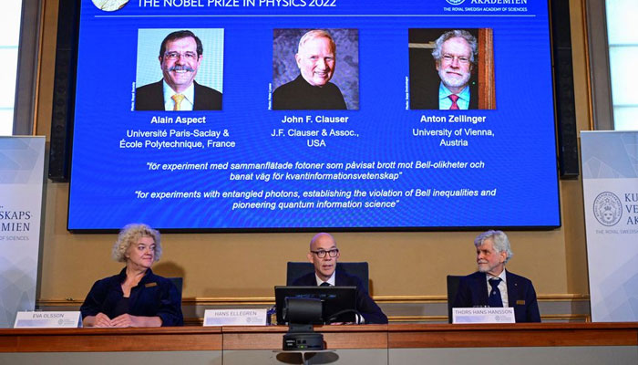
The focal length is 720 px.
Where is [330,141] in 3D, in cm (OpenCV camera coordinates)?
(8, -29, 521)

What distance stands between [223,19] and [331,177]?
4.69 ft

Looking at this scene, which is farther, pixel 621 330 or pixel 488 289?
pixel 488 289

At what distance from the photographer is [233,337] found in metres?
3.32

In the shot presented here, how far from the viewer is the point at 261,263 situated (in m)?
5.22

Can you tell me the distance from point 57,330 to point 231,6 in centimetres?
293

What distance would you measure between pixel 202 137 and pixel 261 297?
122 centimetres

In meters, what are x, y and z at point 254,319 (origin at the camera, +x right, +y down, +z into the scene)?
(-0.31, 0.65, 3.45)

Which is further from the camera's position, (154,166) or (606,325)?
(154,166)

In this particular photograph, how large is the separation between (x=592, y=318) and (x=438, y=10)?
2.45 metres

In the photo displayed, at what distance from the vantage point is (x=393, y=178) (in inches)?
204

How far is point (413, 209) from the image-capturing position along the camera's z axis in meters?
5.14

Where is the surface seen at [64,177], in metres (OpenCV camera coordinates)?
(-1.80, -0.04, 5.12)

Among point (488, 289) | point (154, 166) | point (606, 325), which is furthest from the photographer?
point (154, 166)

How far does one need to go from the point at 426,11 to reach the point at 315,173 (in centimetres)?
148

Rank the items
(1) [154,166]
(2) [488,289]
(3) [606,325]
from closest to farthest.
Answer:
(3) [606,325], (2) [488,289], (1) [154,166]

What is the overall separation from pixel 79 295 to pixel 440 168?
2.74 metres

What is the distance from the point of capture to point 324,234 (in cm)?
429

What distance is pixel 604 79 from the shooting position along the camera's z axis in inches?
217

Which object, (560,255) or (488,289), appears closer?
(488,289)

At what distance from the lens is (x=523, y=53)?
5.36 meters

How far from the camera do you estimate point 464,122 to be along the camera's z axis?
207 inches

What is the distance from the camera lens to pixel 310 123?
5.23 m
